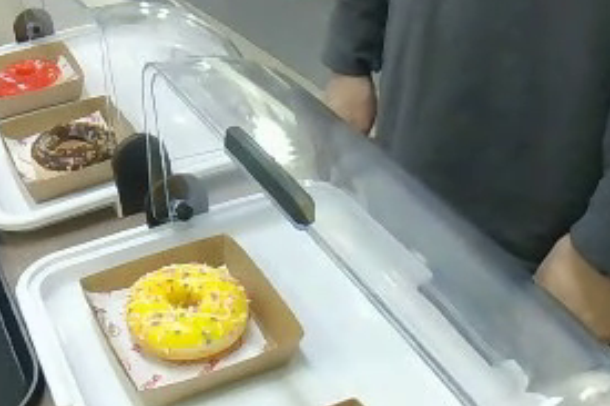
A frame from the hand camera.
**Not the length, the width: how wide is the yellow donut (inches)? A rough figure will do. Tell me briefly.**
Around 3 in, I'd say.

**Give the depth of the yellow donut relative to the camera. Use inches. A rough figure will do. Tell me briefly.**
It's about 23 in away.

